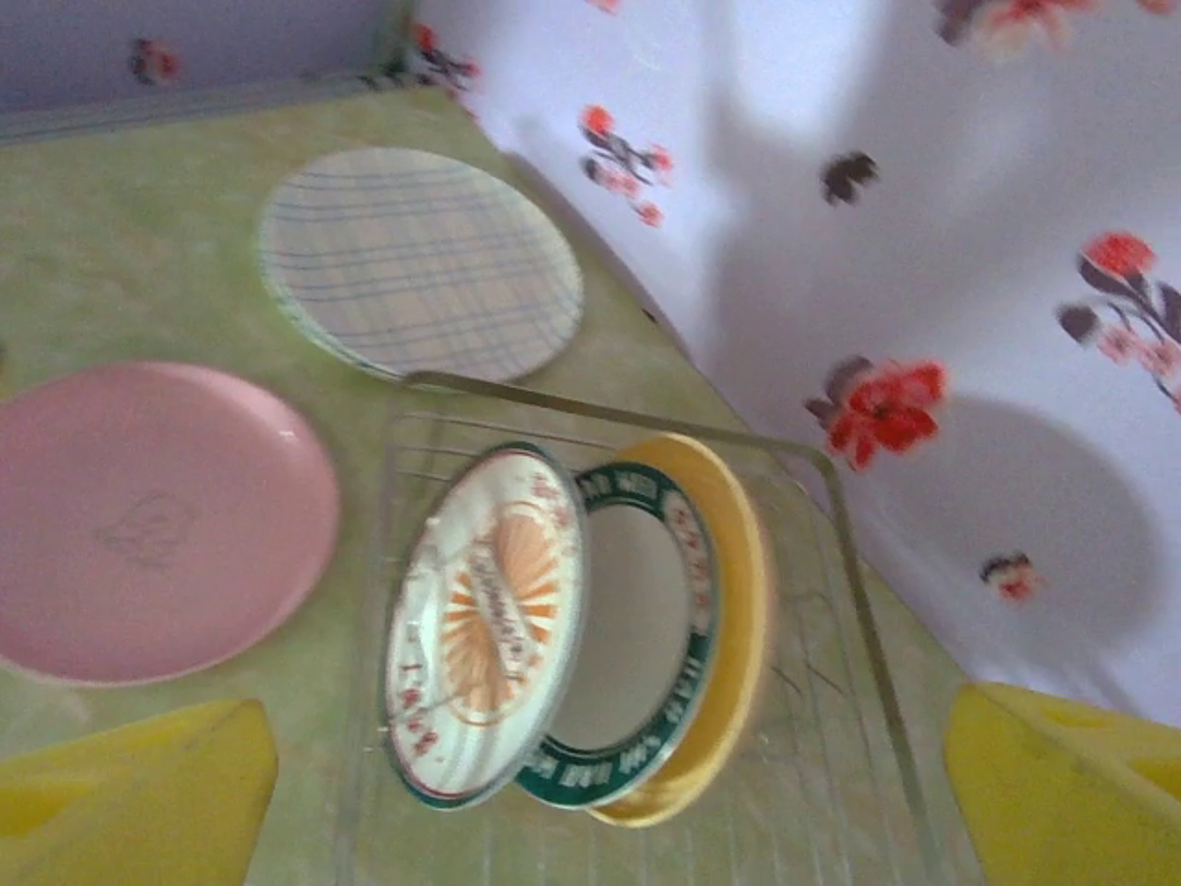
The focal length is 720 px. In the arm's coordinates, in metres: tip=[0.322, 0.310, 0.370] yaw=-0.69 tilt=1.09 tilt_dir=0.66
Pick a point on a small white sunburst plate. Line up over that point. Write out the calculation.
Small white sunburst plate: at (489, 608)
Going straight down, the gripper lands: below the image
Offset right in the image: about 0.041 m
Offset up in the image: about 0.122 m
Image right, in the arm's axes = (cos(yaw), sin(yaw)) = (cos(-0.69), sin(-0.69)) = (0.771, -0.637)
Image up, in the arm's axes = (-sin(yaw), cos(yaw)) = (0.637, 0.771)
Move = offset right * image right + offset up * image up = 0.041 * (0.771, -0.637) + 0.122 * (0.637, 0.771) = (0.109, 0.068) m
New position = tip + move = (0.322, 0.310) + (0.109, 0.068) = (0.431, 0.378) m
Length of the move = sqrt(0.109^2 + 0.068^2) = 0.128 m
Lined up to begin with (within 0.02 m)? 0.128 >= 0.02, so no
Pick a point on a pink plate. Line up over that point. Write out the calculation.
Pink plate: at (170, 499)
Going straight down, the gripper lands: below the image
Offset right in the image: about -0.139 m
Offset up in the image: about 0.200 m
Image right, in the arm's axes = (cos(yaw), sin(yaw)) = (cos(-0.69), sin(-0.69)) = (0.771, -0.637)
Image up, in the arm's axes = (-sin(yaw), cos(yaw)) = (0.637, 0.771)
Move = offset right * image right + offset up * image up = -0.139 * (0.771, -0.637) + 0.200 * (0.637, 0.771) = (0.020, 0.243) m
New position = tip + move = (0.322, 0.310) + (0.020, 0.243) = (0.342, 0.553) m
Length of the move = sqrt(0.020^2 + 0.243^2) = 0.244 m
Lined up to begin with (within 0.02 m)? 0.244 >= 0.02, so no
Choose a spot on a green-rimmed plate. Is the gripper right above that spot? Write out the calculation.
Green-rimmed plate: at (654, 608)
Going straight down, the gripper lands: below the image
Offset right in the image: about 0.118 m
Offset up in the image: about 0.119 m
Image right, in the arm's axes = (cos(yaw), sin(yaw)) = (cos(-0.69), sin(-0.69)) = (0.771, -0.637)
Image up, in the arm's axes = (-sin(yaw), cos(yaw)) = (0.637, 0.771)
Move = offset right * image right + offset up * image up = 0.118 * (0.771, -0.637) + 0.119 * (0.637, 0.771) = (0.167, 0.017) m
New position = tip + move = (0.322, 0.310) + (0.167, 0.017) = (0.489, 0.327) m
Length of the move = sqrt(0.167^2 + 0.017^2) = 0.168 m
Lined up (within 0.02 m)? 0.168 >= 0.02, so no
